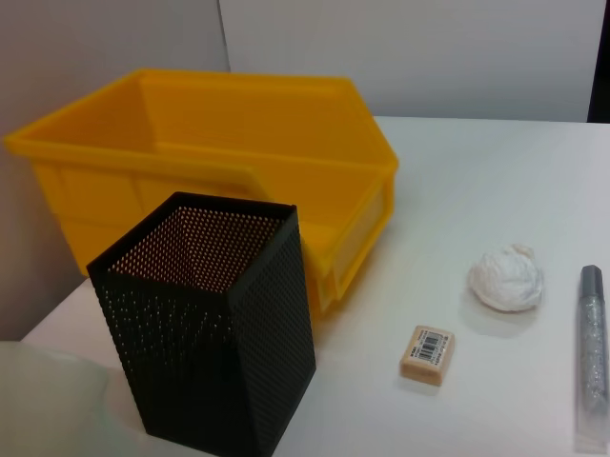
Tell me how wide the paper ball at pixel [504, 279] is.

0.039 metres

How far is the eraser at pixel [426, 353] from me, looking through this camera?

0.319 metres

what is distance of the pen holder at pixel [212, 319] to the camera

0.237 metres

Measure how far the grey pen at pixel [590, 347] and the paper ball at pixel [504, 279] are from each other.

0.057 metres

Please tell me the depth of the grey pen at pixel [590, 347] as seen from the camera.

0.314 metres

